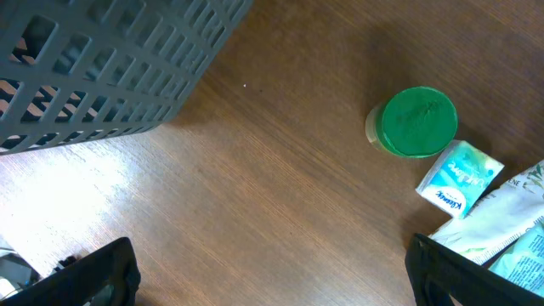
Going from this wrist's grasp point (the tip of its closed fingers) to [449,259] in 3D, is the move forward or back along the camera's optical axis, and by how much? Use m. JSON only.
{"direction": "back", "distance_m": 0.019}

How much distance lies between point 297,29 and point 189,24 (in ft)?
0.519

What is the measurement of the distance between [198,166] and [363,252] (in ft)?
0.791

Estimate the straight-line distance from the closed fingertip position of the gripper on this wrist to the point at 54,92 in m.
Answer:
0.172

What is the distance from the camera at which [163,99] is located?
292 millimetres

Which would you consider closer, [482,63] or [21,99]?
[21,99]

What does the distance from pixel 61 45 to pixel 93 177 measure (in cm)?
30.8

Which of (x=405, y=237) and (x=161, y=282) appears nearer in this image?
(x=405, y=237)

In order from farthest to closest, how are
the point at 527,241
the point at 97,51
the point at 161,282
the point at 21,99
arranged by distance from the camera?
1. the point at 161,282
2. the point at 527,241
3. the point at 97,51
4. the point at 21,99

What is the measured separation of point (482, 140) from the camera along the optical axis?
32.1cm

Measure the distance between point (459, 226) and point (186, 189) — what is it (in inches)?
13.31

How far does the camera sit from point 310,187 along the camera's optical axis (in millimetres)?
352

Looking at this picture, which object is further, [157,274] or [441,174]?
[157,274]

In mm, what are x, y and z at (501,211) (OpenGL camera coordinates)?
(244, -62, -292)

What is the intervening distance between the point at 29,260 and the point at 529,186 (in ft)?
2.196

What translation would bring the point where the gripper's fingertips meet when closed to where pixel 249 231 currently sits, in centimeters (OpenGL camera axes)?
(-3.1, -7.0, -27.1)

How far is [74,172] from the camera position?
15.79 inches

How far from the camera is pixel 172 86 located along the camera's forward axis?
29.0cm

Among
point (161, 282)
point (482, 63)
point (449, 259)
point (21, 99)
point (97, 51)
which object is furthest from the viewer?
point (161, 282)

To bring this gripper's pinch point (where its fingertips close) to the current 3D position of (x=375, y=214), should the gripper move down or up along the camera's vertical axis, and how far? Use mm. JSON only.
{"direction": "down", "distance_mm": 42}

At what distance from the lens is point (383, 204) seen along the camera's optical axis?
0.340 meters

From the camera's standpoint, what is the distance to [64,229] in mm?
407

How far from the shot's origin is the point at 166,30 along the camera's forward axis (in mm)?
217

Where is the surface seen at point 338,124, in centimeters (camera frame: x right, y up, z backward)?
(8.1, 3.6, -34.4)

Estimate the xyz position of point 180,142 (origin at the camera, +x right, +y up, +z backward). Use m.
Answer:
(-0.127, 0.015, -0.376)

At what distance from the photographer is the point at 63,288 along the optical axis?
6.4 centimetres

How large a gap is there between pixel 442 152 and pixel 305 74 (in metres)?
0.189
